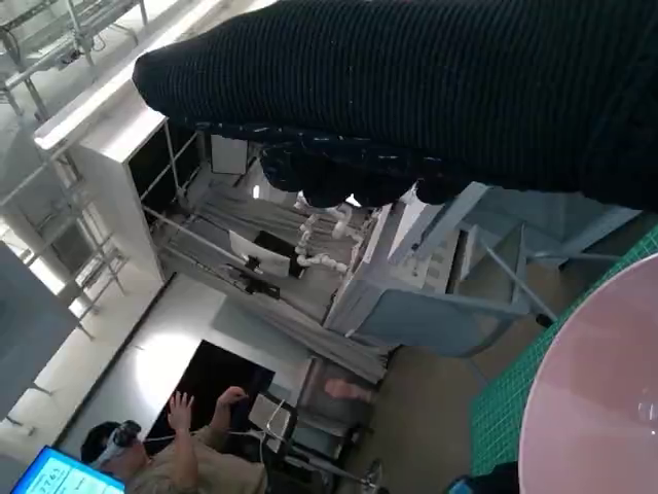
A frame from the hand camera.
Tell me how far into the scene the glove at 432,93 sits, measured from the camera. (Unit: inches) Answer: 2.7 inches, roughly.
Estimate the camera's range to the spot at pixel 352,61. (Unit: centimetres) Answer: It's 7.0 centimetres away.
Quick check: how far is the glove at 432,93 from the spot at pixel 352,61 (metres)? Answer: My estimate is 0.015 metres.
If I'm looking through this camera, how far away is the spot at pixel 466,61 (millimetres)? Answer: Somewhere near 65 millimetres.
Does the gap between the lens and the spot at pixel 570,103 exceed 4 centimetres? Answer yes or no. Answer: Yes.
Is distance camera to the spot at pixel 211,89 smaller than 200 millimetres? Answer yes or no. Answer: Yes.
